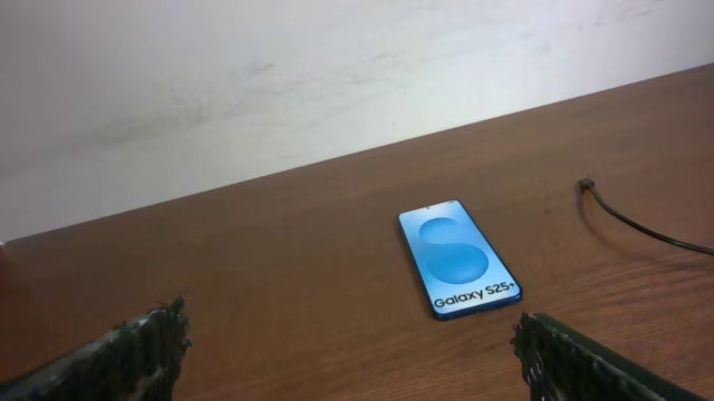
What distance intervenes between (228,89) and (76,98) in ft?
0.719

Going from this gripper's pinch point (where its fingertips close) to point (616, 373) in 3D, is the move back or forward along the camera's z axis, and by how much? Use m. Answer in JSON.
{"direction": "back", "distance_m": 0.034}

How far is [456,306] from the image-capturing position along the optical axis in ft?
0.982

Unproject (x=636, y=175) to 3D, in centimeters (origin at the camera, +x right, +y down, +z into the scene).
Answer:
(31.7, -2.9, 40.7)

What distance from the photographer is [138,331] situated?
0.083m

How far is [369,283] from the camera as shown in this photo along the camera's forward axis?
35.2 cm

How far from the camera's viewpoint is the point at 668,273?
288mm

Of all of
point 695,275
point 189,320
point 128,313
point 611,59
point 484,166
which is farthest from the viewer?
point 611,59

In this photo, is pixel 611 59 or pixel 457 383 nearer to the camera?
pixel 457 383

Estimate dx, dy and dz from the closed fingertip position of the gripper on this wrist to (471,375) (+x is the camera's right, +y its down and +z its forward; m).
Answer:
(0.081, 0.089, 0.157)

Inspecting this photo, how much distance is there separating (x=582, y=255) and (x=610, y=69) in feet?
1.532

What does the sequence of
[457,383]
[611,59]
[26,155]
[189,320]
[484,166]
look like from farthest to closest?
[611,59], [26,155], [484,166], [189,320], [457,383]

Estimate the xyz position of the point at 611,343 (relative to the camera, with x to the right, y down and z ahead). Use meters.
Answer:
(0.177, 0.099, 0.250)

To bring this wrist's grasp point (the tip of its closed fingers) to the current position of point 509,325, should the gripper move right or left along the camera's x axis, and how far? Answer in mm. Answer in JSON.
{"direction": "right", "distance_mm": 118}

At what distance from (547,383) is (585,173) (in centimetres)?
42.9

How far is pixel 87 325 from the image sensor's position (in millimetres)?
388

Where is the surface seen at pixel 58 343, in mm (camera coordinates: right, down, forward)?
(-311, 148, 373)

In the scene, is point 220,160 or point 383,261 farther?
point 220,160

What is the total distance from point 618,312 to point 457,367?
5.06 inches

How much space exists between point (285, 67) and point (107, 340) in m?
0.528

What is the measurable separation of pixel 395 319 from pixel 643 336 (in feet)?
0.580

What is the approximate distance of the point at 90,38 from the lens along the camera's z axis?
1.625ft

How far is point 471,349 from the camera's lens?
0.884ft

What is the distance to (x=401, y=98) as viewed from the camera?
1.951 feet

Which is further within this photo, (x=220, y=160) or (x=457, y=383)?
(x=220, y=160)

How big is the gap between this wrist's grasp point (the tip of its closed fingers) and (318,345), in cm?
22.7

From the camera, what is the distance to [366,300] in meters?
0.335
